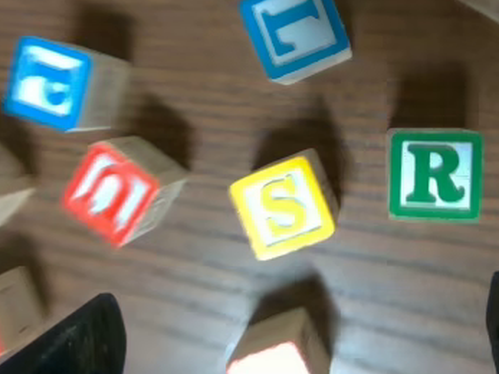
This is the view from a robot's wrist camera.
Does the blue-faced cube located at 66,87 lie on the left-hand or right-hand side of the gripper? left
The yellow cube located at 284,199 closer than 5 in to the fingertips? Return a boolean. true
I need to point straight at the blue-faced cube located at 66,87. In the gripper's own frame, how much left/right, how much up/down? left: 3.3 in; up: 0.9 in
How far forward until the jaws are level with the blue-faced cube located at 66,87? 3.8 in
